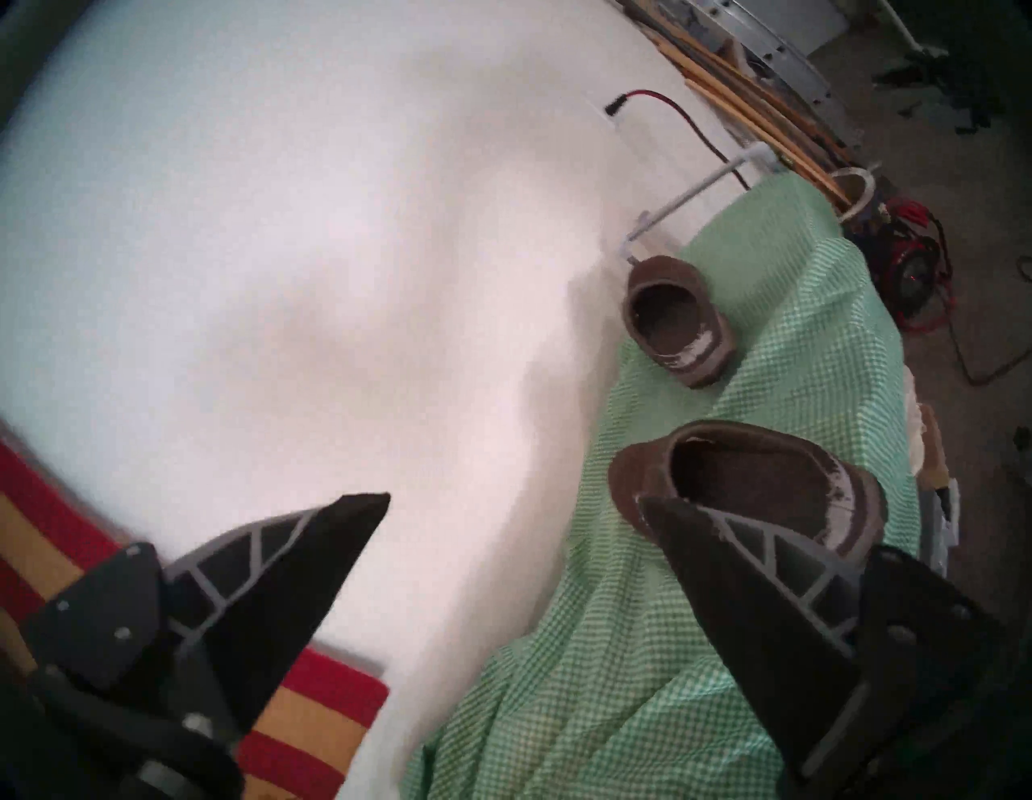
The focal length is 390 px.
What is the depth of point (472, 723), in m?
0.318
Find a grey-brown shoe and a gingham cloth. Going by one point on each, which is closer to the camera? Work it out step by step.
Grey-brown shoe: at (671, 317), depth ≈ 45.1 cm
Gingham cloth: at (614, 701), depth ≈ 24.2 cm
Comparison: 24.2 < 45.1
Closer to the camera: gingham cloth
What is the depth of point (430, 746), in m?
0.324
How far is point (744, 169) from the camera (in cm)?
128.5
